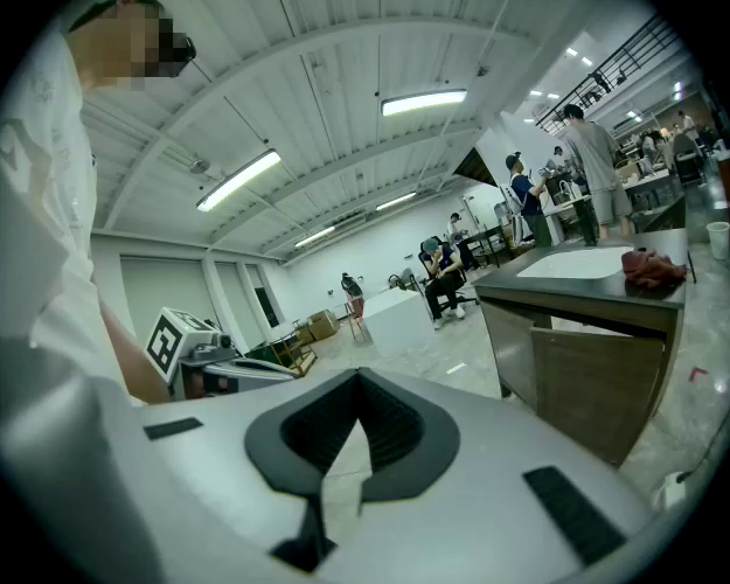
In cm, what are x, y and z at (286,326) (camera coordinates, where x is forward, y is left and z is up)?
(280.4, 131.9, -59.1)

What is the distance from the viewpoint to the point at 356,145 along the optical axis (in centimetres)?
222.7

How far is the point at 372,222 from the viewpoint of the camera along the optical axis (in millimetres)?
4360

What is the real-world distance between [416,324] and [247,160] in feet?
9.739

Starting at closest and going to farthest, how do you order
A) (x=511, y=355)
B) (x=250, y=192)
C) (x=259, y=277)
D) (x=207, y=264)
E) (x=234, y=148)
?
(x=511, y=355), (x=234, y=148), (x=250, y=192), (x=207, y=264), (x=259, y=277)

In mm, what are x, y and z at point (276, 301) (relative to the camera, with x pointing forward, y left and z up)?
(4301, 2318, -273)

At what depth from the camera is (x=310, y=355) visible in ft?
10.014

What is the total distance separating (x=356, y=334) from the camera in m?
3.621

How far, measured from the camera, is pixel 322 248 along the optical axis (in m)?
4.515

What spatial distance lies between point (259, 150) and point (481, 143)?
400.0cm

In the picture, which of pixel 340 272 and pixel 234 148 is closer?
pixel 234 148

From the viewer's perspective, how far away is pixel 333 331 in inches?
177.65

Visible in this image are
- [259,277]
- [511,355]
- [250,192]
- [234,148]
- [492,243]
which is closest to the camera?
[511,355]

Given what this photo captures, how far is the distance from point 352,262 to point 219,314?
10.602 feet

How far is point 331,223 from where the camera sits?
4367 mm

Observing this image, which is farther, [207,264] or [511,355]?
[207,264]

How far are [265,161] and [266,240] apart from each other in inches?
112.16

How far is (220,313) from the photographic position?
2688 mm

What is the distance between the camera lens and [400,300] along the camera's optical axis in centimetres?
213.2

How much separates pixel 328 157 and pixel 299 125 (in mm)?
803

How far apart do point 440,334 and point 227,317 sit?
3549 mm

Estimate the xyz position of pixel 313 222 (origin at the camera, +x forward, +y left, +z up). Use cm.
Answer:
(410.3, 128.2, 173.6)

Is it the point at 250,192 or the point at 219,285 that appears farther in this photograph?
the point at 219,285
